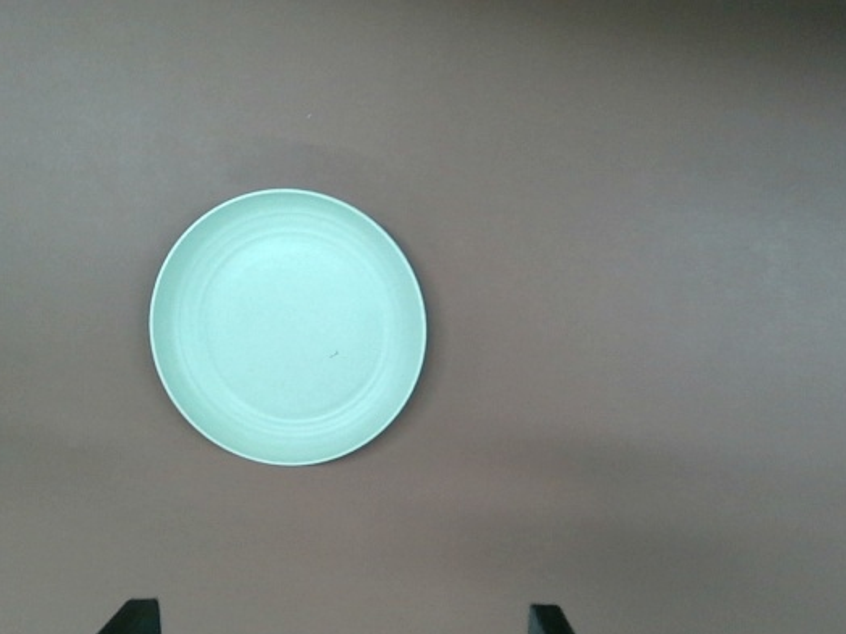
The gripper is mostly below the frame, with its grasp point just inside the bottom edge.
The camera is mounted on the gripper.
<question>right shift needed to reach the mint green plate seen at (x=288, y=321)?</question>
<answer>no</answer>
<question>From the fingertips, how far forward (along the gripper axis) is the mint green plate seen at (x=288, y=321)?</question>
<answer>38 cm</answer>
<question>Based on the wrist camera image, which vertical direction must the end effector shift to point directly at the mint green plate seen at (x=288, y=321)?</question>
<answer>up</answer>
